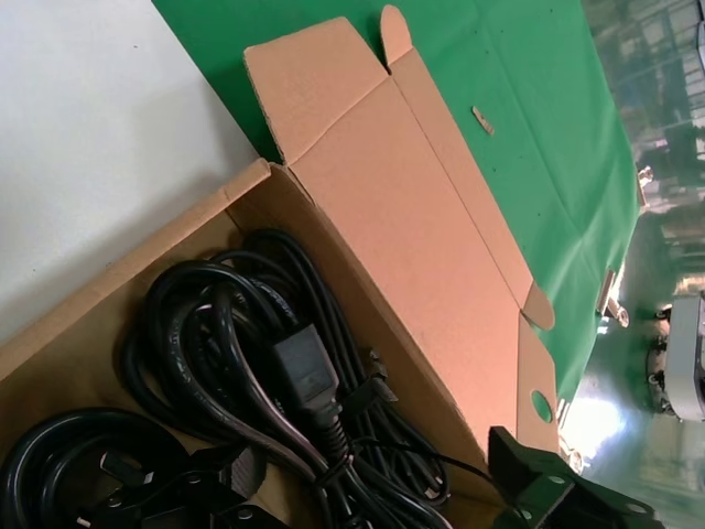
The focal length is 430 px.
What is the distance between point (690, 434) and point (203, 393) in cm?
424.7

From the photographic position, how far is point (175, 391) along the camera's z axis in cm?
16.7

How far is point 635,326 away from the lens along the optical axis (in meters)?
2.907

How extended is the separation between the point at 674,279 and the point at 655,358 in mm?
1045

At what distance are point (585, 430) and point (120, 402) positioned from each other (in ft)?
9.046

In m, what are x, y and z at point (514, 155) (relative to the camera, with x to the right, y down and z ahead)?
(0.159, -0.110, 0.426)

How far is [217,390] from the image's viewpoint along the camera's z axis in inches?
6.66

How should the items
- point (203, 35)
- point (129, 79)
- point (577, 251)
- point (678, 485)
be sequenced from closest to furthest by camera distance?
point (129, 79), point (203, 35), point (577, 251), point (678, 485)

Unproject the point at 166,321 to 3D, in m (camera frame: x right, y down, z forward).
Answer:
(-0.073, 0.021, 0.166)

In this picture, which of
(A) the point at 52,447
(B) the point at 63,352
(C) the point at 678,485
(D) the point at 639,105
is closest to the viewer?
(A) the point at 52,447

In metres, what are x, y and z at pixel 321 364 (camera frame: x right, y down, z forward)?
(-0.014, 0.040, 0.179)

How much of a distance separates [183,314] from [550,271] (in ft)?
1.282

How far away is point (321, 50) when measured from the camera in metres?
0.234

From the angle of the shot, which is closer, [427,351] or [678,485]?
[427,351]

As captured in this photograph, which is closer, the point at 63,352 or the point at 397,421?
the point at 63,352

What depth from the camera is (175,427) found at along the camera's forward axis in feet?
0.566

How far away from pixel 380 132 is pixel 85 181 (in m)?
0.161

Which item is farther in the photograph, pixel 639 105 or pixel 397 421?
pixel 639 105

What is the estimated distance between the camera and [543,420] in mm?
325

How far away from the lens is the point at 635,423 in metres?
2.764

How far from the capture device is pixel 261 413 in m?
0.166

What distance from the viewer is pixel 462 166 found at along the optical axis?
0.357 meters

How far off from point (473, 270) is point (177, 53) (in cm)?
23.4
